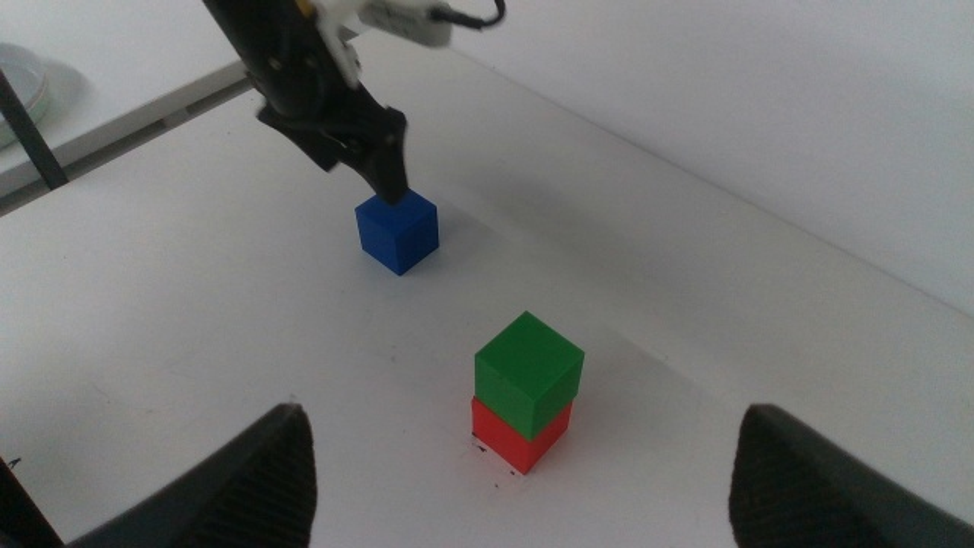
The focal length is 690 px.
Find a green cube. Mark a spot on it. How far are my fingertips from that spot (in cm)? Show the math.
Where the fingertips would meet: pixel (525, 456), depth: about 11.9 cm
Green cube: pixel (530, 367), depth: about 42.1 cm
Forward = object depth - fingertip depth = 42.1 - 11.9 = 30.2 cm
Right of the fingertips: about 2.0 cm
Down from the fingertips: about 2.7 cm
Distance = sqrt(forward^2 + right^2 + down^2) = sqrt(30.2^2 + 2.0^2 + 2.7^2) = 30.4 cm
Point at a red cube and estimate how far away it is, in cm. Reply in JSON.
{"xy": [515, 439], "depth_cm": 45.9}
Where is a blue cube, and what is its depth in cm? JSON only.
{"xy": [397, 230], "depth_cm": 56.0}
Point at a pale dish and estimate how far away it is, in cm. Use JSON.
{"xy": [28, 76], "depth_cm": 74.6}
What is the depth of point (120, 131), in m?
0.73
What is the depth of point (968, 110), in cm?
49.2
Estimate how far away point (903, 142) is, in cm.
53.5
